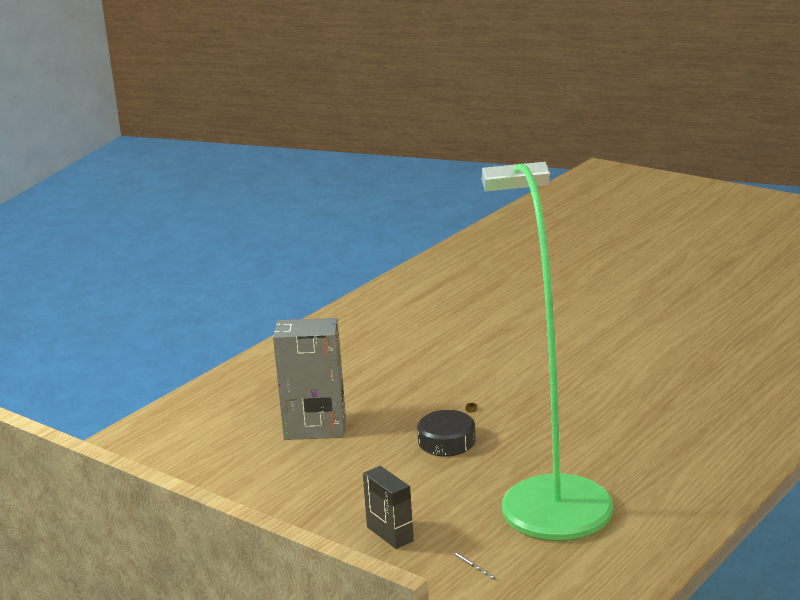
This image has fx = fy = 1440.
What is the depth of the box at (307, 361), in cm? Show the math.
Actual span ≈ 18.2 cm
Opposite edges: (304, 319), (314, 438)
Apparent span = sqrt((314 - 304)^2 + (438 - 319)^2) = 119 px
Depth = focal length * actual span / apparent span = 1440 * 18.2 / 119 = 220.2 cm
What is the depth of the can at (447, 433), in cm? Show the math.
Actual span ≈ 8.4 cm
Opposite edges: (417, 433), (475, 433)
Apparent span = 475 - 417 = 58 px
Depth = focal length * actual span / apparent span = 1440 * 8.4 / 58 = 208.6 cm
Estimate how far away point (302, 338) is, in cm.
209.6
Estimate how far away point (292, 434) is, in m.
2.162
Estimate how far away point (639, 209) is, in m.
2.948
